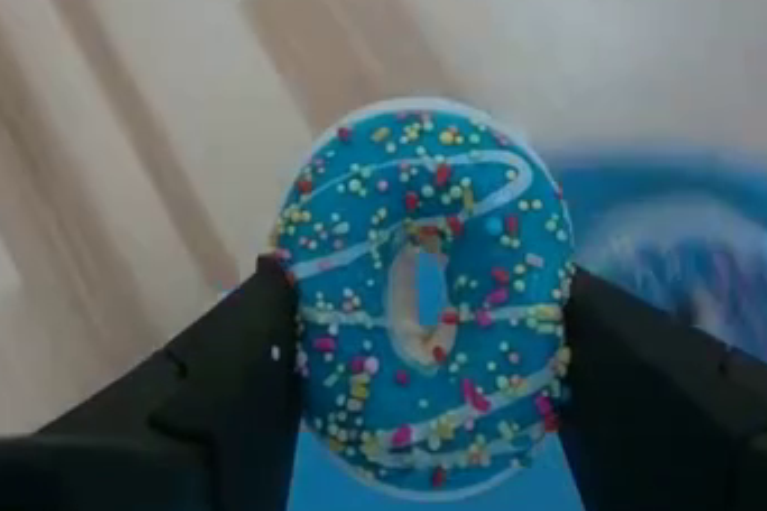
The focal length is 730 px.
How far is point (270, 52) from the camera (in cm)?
19.0
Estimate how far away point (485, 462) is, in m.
0.089
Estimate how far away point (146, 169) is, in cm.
19.0
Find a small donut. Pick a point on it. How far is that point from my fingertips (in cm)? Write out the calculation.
Where the fingertips would meet: at (421, 283), depth: about 10.9 cm
Small donut: at (424, 196), depth: about 9.3 cm
Forward = object depth - fingertip depth = 9.3 - 10.9 = -1.6 cm
Right of the fingertips: about -0.1 cm
Down from the fingertips: about -1.4 cm
Straight-line distance = sqrt(forward^2 + right^2 + down^2) = sqrt((-1.6)^2 + (-0.1)^2 + (-1.4)^2) = 2.1 cm
